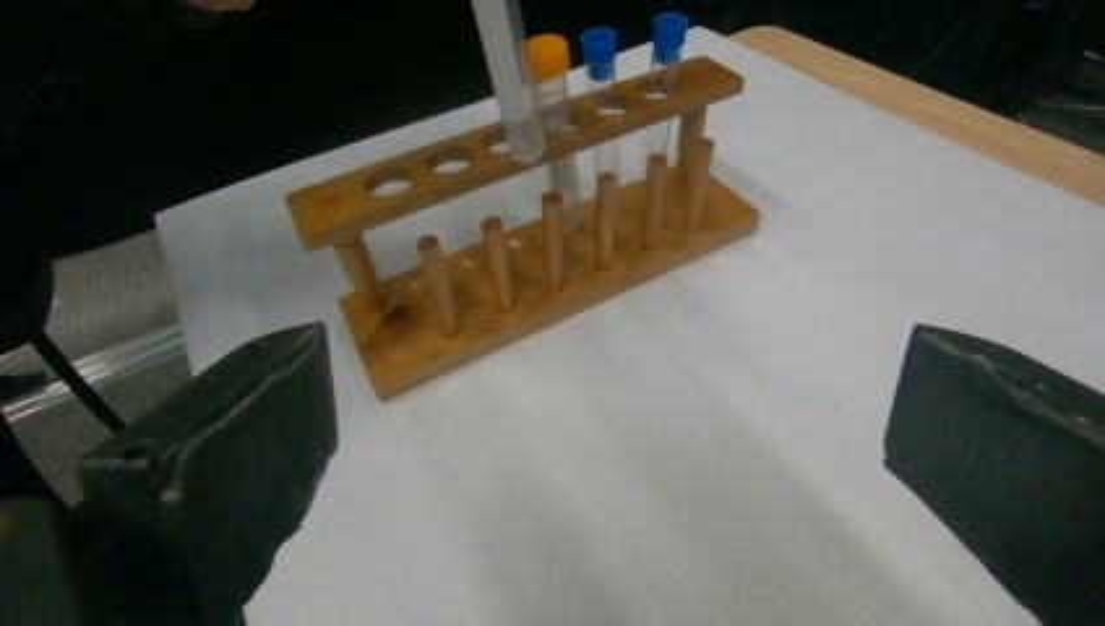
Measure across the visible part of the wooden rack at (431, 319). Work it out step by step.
Physical size ≈ 19.4 cm
Opposite edges: (353, 289), (705, 138)
Apparent size = √((705 − 353)² + (289 − 138)²) = 383 px
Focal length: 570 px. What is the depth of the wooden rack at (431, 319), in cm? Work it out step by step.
Distance from the camera = focal length × physical size / apparent size = 570 × 19.4 / 383 = 28.9 cm
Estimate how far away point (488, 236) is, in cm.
25.2
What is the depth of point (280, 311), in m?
0.325
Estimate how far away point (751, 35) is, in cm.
57.6
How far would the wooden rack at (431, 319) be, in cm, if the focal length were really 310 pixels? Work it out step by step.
Distance from the camera = focal length × physical size / apparent size = 310 × 19.4 / 383 = 15.7 cm
